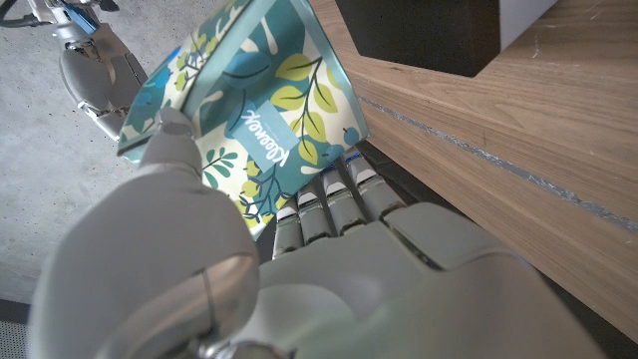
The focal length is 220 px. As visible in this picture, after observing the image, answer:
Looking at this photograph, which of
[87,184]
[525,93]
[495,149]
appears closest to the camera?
[525,93]

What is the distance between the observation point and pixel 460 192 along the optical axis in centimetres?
49.4

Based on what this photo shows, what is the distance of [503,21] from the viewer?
0.139 meters

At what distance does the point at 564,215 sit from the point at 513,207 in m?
0.079

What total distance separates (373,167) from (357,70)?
359 mm

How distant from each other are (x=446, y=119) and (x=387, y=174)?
0.406 meters

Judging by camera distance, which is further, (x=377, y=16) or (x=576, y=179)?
(x=576, y=179)

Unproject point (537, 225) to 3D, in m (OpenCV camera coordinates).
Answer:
(0.342, 0.058, 0.342)

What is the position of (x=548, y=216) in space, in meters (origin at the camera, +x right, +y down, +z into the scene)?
(0.326, 0.041, 0.311)

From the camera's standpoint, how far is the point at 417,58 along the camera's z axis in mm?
190

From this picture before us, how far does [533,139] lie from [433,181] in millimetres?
349

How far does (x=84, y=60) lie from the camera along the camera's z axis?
25.7 centimetres

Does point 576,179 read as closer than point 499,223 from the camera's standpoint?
Yes

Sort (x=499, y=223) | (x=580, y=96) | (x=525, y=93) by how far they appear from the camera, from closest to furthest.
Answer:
1. (x=580, y=96)
2. (x=525, y=93)
3. (x=499, y=223)

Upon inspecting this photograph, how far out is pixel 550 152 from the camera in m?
0.242

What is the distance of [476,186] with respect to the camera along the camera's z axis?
42.2cm

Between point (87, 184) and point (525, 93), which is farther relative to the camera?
point (87, 184)

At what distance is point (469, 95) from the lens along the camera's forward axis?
286 millimetres

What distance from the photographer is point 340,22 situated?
44.8 centimetres

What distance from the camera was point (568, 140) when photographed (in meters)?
0.217

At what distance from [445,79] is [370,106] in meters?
0.318

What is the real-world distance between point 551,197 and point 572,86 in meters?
0.158

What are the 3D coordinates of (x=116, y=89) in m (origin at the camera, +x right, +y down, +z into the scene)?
(-0.255, -0.113, 0.288)
